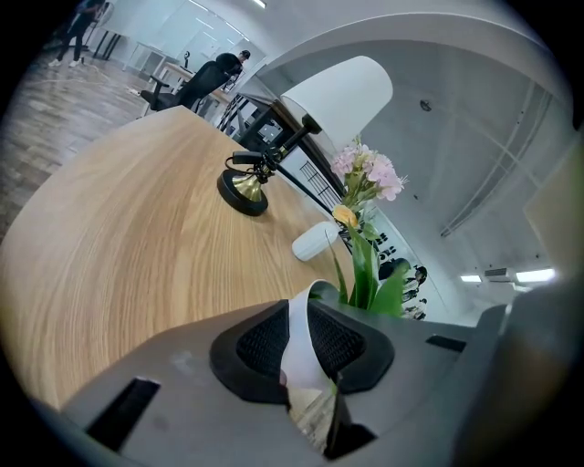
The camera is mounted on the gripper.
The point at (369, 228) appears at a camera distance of 29.4 cm.
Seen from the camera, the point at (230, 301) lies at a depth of 14.8 cm.
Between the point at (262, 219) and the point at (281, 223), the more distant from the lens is the point at (281, 223).
